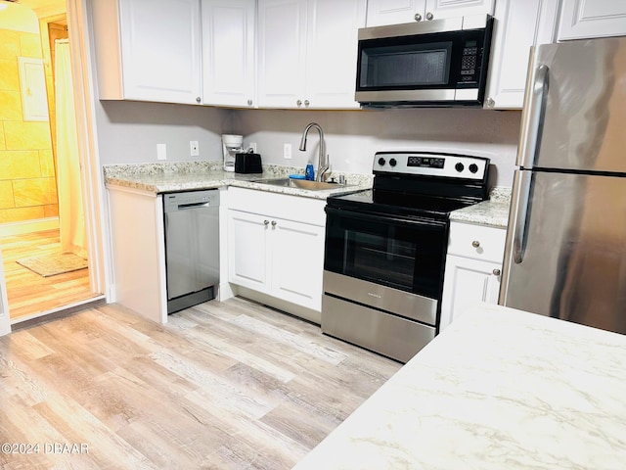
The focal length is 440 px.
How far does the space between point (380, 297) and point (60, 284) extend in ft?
8.18

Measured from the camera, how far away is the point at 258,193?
2.94 metres

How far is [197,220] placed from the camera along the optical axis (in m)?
2.95

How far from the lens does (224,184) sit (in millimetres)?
3043

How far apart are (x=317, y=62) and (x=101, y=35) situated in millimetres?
1369

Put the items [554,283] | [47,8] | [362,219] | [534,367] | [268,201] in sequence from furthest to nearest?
[47,8] > [268,201] > [362,219] > [554,283] > [534,367]

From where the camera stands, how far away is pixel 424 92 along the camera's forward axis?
7.75 ft

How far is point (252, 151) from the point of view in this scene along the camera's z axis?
367 centimetres

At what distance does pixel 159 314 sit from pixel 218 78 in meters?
1.69

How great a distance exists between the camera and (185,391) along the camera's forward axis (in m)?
2.16

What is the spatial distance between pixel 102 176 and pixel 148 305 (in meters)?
0.93

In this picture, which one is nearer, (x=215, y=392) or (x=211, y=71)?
(x=215, y=392)

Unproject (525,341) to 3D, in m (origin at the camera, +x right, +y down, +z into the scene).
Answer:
(0.41, 0.20, 0.85)

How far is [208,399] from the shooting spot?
211cm

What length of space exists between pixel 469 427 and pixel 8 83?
5396mm

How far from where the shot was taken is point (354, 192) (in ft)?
8.95

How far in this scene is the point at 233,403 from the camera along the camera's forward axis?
2.08 m

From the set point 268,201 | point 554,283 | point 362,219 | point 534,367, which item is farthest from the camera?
point 268,201

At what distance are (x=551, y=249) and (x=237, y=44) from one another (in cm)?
245

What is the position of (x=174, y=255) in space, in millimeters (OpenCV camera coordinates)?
(-894, 130, 2863)

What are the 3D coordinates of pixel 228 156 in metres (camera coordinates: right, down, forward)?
(-0.71, -0.66, 3.73)

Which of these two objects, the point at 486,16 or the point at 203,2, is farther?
the point at 203,2
